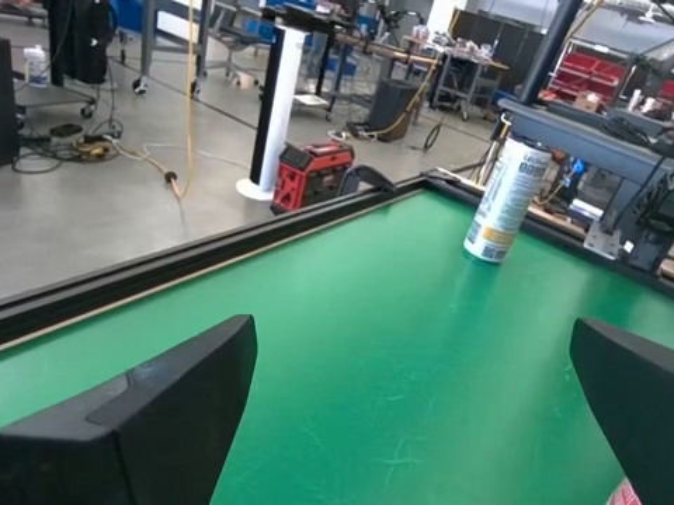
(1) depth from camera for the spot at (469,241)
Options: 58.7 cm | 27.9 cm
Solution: 58.7 cm
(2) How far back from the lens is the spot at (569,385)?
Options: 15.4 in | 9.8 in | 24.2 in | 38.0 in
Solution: 15.4 in
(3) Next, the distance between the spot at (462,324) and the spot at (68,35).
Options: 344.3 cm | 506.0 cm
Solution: 344.3 cm
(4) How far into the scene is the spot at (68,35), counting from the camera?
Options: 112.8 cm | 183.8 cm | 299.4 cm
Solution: 299.4 cm
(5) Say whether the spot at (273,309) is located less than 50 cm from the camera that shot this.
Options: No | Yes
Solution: Yes
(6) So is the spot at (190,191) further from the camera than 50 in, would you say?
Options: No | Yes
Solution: Yes
